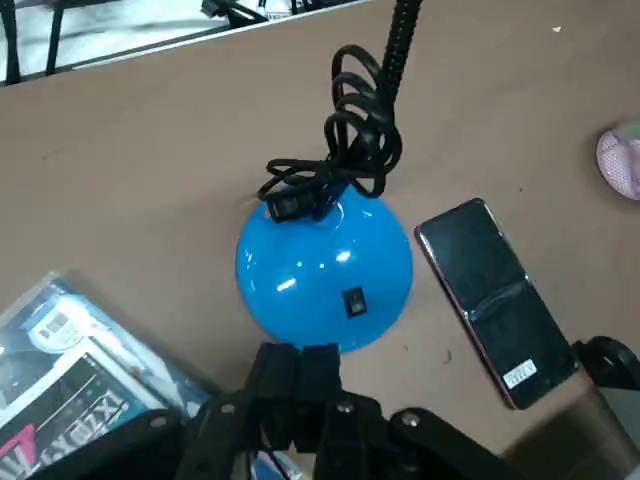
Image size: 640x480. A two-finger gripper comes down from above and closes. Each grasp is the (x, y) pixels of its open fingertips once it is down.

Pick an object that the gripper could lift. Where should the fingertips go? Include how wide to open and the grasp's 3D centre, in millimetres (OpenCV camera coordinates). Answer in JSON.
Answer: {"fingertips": [[325, 314], [369, 295]], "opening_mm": 37, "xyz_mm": [19, 46, 289]}

